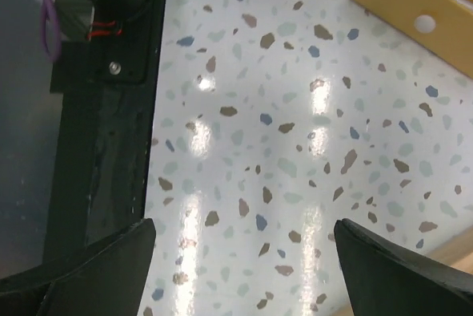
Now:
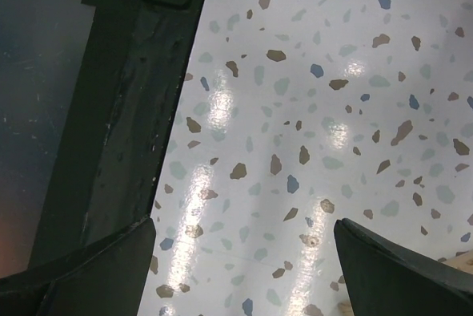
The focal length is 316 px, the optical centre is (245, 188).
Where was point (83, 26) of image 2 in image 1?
[54, 112]
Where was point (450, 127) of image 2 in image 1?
[388, 149]
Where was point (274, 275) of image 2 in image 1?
[259, 306]
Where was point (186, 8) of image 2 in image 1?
[143, 82]
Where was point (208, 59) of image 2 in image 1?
[169, 124]
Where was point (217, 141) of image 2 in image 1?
[188, 195]
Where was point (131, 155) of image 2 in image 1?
[114, 219]
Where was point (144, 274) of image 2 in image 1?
on the gripper
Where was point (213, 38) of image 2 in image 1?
[170, 104]
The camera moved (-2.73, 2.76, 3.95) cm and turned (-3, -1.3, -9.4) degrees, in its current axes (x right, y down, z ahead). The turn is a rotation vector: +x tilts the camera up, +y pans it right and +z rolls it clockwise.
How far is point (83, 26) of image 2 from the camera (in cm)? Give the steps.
Same point in image 1: (54, 112)
Lens distortion: small
Corrected for the turn = (54, 112) rotated by (3, 1.3, 9.4) degrees = (77, 66)
Disparity in y = 66 − 26 = 40 px
Pixels from centre = 66 − 188 = -122 px
Depth = (focal length × move down − pixels from centre × move ahead) / disparity = (316 × 2.76 − (-122) × 3.95) / 40 = (872.16 − (-481.9)) / 40 = 1354.06 / 40 = 33.9 cm
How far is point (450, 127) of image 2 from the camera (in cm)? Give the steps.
Same point in image 1: (388, 149)
Lens distortion: small
Corrected for the turn = (388, 149) rotated by (3, 1.3, 9.4) degrees = (403, 157)
Disparity in x = 403 − 450 = -47 px
Pixels from centre = 403 − 245 = 158 px
Depth = (focal length × move right − pixels from centre × move ahead) / disparity = (316 × (-2.73) − 158 × 3.95) / (-47) = (-862.68 − 624.1) / (-47) = -1486.78 / (-47) = 31.6 cm
